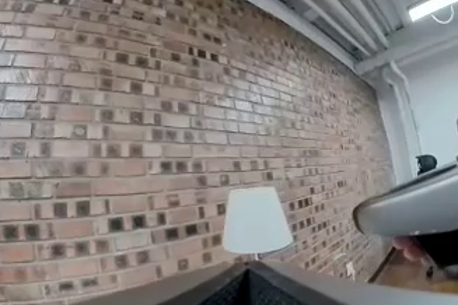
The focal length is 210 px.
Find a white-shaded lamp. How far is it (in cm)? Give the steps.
Position in the image: (255, 223)
Edges: (224, 221), (287, 221)
Size in pixels = 287 − 224 = 63 px
True size ≈ 17.7 cm
Depth = focal length × true size ÷ size in pixels = 210 × 17.7 ÷ 63 = 59.0 cm
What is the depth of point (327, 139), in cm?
147.2
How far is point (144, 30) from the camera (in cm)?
74.8
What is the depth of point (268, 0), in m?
1.345
